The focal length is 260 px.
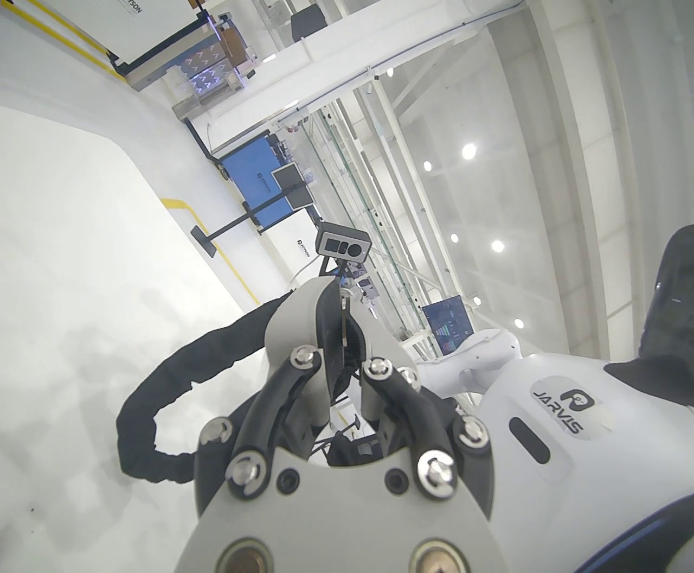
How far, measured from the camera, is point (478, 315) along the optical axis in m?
5.169

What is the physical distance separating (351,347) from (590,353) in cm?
664.5

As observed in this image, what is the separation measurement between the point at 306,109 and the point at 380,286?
3763 millimetres

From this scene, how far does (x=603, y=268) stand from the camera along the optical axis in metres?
3.717

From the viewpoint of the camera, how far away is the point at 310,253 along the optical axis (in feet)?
14.769

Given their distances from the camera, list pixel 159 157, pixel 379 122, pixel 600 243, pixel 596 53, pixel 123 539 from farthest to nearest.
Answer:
1. pixel 379 122
2. pixel 600 243
3. pixel 596 53
4. pixel 159 157
5. pixel 123 539

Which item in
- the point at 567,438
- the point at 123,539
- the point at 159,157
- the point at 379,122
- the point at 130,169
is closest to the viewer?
the point at 123,539

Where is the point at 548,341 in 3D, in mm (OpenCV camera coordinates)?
(4034, 862, 4914)

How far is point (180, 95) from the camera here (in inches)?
138.71

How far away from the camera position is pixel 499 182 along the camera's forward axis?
4.094 meters

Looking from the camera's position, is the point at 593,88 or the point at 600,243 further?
the point at 600,243

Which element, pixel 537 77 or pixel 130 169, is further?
pixel 537 77

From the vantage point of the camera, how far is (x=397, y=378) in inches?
3.33

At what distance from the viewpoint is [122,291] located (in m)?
0.361

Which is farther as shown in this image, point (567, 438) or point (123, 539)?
point (567, 438)

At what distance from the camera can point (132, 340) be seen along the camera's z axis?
0.336 meters

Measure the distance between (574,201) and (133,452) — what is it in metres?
5.355

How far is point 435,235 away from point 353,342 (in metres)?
5.416

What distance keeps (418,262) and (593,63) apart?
4030 millimetres

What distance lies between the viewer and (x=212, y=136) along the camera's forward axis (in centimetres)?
375.7

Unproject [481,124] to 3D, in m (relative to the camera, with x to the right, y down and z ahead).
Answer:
(2.149, -2.681, 3.877)

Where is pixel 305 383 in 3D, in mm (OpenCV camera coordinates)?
(-13, 29, 88)

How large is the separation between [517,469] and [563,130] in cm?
489.9
